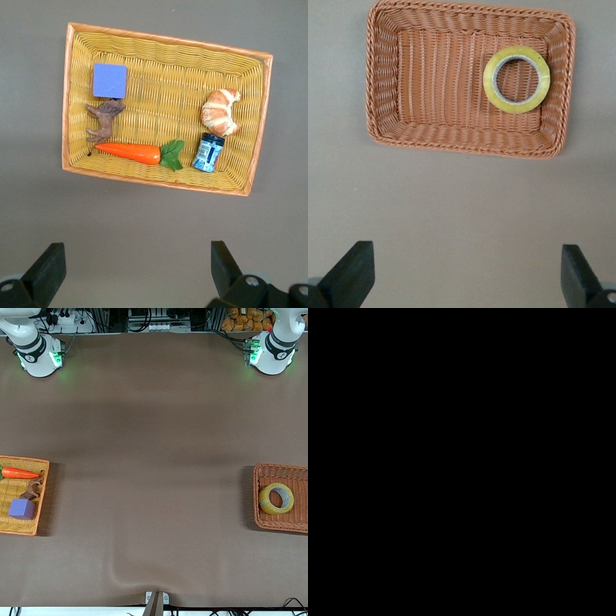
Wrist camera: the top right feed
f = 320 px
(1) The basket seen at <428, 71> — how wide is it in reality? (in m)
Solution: approximately 0.241 metres
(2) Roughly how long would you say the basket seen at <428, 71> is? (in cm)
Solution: approximately 34.4 centimetres
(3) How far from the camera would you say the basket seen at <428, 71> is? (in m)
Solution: approximately 0.589 metres
